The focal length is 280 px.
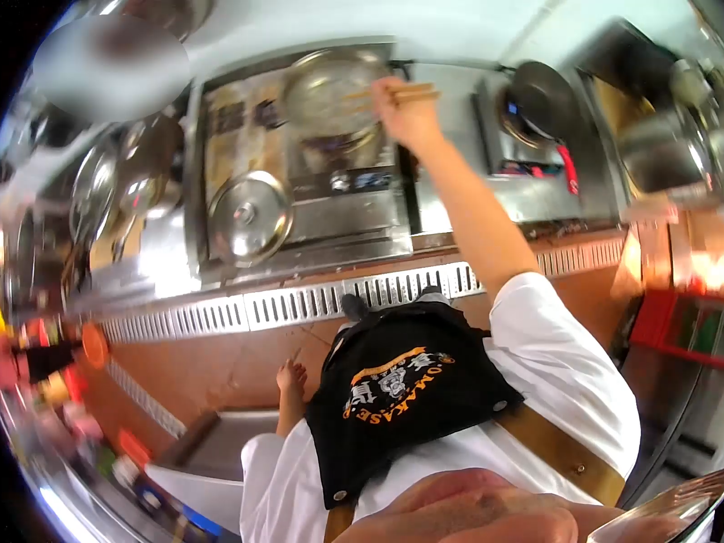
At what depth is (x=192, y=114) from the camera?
0.674 meters

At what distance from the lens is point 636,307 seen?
4.679 ft

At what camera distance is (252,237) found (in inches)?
32.30

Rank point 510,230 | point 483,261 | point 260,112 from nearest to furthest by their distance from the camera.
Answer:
point 510,230 → point 483,261 → point 260,112

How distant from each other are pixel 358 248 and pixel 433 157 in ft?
2.095

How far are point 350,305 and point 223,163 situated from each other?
0.958 m

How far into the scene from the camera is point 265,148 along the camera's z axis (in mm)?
843

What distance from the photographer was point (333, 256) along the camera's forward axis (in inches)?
38.55

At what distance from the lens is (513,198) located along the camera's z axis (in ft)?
2.900

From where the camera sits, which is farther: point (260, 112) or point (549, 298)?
point (260, 112)

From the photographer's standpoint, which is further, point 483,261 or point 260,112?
point 260,112

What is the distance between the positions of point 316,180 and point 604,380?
2.783ft

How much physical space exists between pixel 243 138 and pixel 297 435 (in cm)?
90.9

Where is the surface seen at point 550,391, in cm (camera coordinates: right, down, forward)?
(16.0, 10.5, 18.3)

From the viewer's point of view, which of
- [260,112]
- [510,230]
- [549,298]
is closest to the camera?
[549,298]

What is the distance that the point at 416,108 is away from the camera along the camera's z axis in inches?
12.98

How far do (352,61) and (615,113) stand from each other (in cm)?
104.8

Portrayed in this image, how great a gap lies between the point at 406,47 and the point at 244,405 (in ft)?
6.709

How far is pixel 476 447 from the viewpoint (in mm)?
185

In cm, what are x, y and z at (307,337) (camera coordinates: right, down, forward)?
(-29.3, 34.4, 141.6)

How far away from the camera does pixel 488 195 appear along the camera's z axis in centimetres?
34.4

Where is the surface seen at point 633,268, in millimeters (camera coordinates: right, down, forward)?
(2199, -41, 1456)
